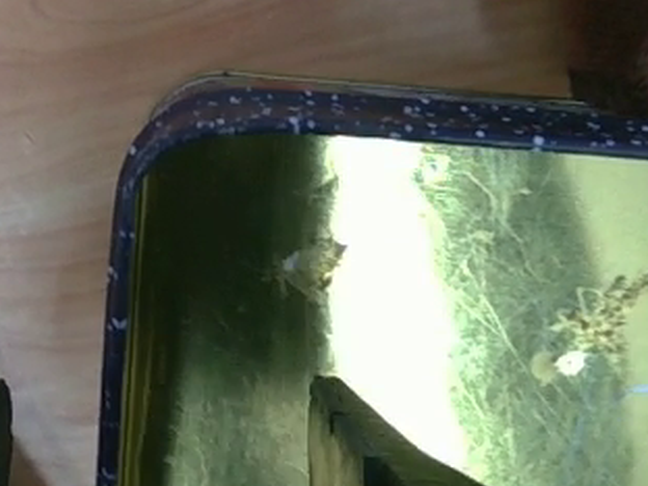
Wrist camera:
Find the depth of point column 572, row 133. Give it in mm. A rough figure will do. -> approx. 119 mm
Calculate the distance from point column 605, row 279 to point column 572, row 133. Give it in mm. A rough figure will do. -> approx. 64 mm
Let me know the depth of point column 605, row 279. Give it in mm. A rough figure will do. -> approx. 175 mm
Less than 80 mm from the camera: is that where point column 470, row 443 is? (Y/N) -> N
